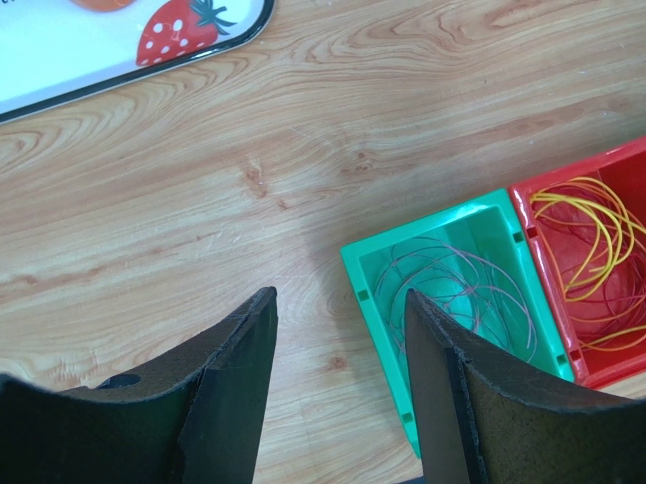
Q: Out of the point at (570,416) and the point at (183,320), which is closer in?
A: Of the two, the point at (570,416) and the point at (183,320), the one nearest the camera is the point at (570,416).
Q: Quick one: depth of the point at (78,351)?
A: The photo places the point at (78,351) at a depth of 37.9 centimetres.
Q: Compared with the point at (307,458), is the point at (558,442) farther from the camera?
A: no
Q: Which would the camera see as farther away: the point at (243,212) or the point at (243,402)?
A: Comparing the point at (243,212) with the point at (243,402), the object at greater depth is the point at (243,212).
